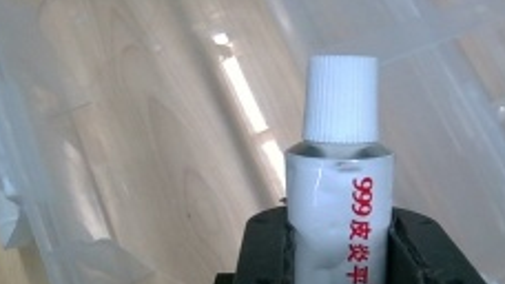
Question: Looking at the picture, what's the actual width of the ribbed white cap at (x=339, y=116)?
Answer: 0.013 meters

